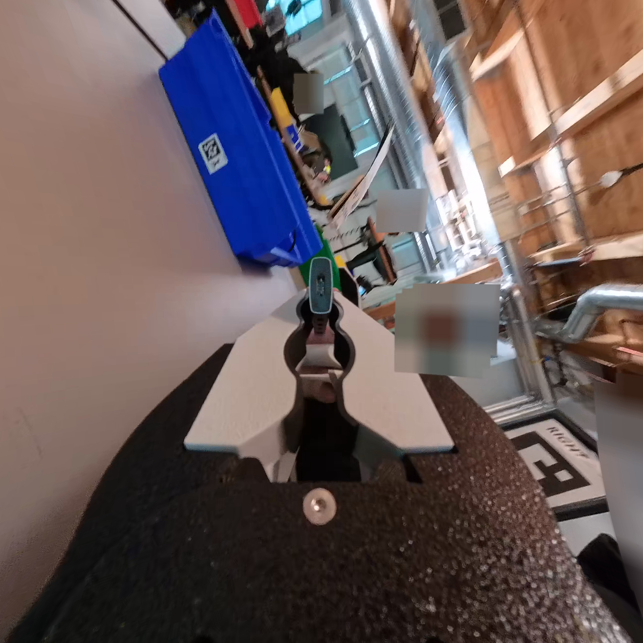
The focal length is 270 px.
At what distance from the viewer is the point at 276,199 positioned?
34.9 centimetres

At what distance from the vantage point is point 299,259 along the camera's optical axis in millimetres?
542

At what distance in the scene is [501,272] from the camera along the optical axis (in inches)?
152.17

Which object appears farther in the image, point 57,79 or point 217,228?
point 217,228

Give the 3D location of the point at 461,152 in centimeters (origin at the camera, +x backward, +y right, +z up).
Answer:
(-338.4, 175.4, 211.5)

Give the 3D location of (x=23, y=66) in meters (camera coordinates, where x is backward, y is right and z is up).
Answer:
(-0.175, -0.193, 0.165)

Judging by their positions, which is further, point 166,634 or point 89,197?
point 89,197

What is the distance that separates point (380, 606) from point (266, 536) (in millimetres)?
20

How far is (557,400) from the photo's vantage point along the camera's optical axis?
361.7 centimetres

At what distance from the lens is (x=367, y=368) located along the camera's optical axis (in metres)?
0.086

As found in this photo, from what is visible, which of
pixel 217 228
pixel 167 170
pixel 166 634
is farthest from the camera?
pixel 217 228

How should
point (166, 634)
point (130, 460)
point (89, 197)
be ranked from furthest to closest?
1. point (89, 197)
2. point (130, 460)
3. point (166, 634)

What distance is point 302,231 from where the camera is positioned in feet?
1.803

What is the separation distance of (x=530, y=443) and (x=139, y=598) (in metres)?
0.799

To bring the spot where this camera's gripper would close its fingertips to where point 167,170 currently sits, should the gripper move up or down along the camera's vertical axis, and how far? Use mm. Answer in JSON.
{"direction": "up", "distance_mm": 150}

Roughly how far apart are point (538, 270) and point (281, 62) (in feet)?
13.584

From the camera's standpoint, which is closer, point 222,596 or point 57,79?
point 222,596

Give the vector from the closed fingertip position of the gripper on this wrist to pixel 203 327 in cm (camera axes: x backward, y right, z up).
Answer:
(-10.1, -11.1, -2.0)

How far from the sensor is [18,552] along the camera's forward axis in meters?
0.099

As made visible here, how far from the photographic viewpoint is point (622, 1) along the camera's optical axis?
207.9cm

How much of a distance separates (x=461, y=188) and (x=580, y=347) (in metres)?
3.166

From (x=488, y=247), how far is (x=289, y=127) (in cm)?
315.4

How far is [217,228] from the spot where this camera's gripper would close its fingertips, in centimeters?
27.3

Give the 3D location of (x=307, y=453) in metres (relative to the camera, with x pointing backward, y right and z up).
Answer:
(-0.327, -0.017, -0.160)

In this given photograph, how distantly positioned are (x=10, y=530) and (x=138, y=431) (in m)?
0.090

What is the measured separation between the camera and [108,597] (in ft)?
0.131

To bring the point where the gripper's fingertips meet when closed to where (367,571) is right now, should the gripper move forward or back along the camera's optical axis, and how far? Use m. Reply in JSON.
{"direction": "back", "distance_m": 0.110}
